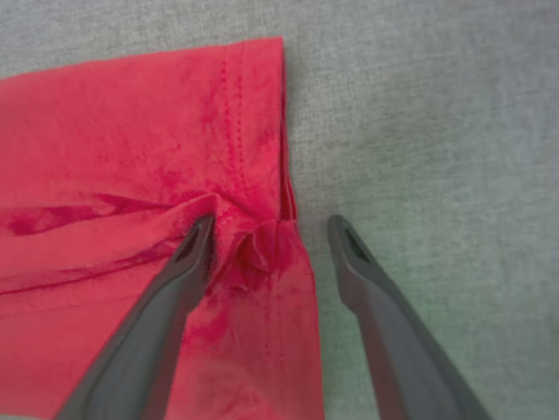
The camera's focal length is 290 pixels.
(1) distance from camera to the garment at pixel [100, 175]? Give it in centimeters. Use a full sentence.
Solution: The camera is separated from the garment at pixel [100, 175] by 10 centimeters.
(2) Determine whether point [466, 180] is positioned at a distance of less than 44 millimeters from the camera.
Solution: No.
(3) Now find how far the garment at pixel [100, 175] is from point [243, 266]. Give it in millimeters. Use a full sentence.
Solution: Measured point to point, point [243, 266] and the garment at pixel [100, 175] are 62 millimeters apart.
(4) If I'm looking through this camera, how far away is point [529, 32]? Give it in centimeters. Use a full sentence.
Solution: The distance from the camera to point [529, 32] is 9 centimeters.
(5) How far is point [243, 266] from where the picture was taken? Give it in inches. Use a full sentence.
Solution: The camera sees point [243, 266] at a depth of 4 inches.
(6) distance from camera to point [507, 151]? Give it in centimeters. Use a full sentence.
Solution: The camera sees point [507, 151] at a depth of 9 centimeters.
